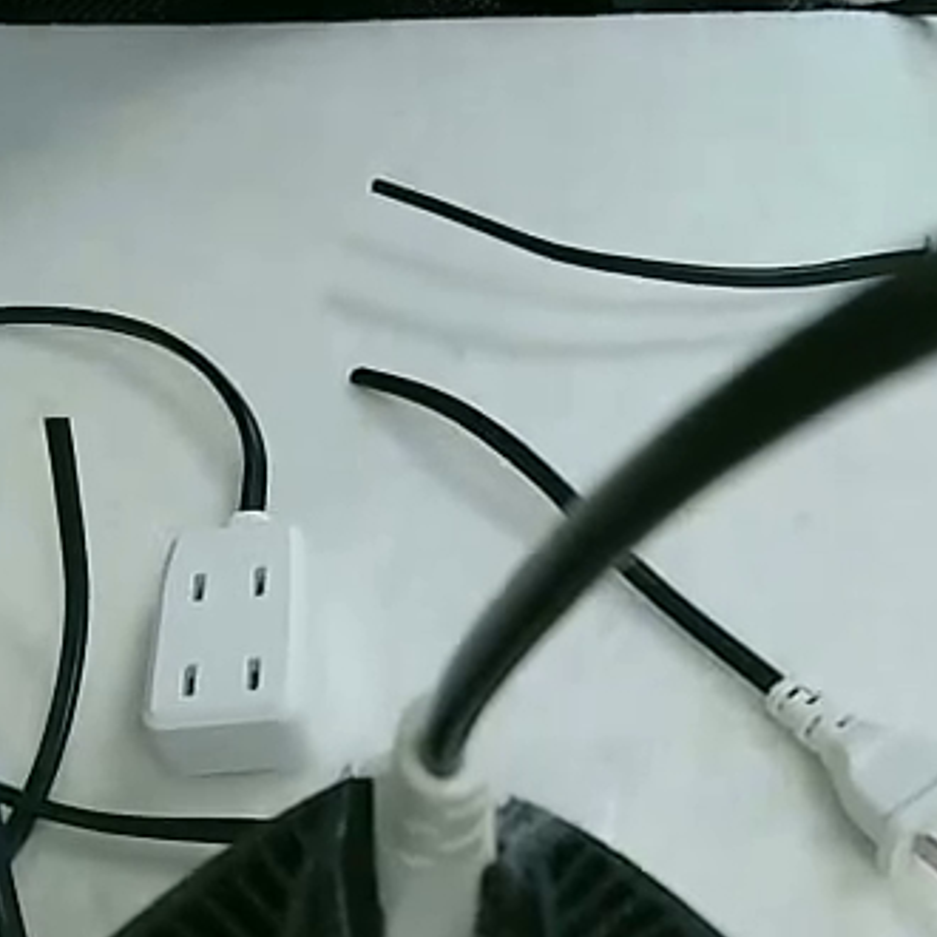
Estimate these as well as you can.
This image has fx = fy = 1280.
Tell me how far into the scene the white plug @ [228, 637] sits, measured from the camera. roughly 23.6 centimeters
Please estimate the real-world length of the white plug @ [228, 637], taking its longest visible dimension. roughly 5.0 centimeters
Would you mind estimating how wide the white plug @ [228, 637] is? roughly 2.8 centimeters
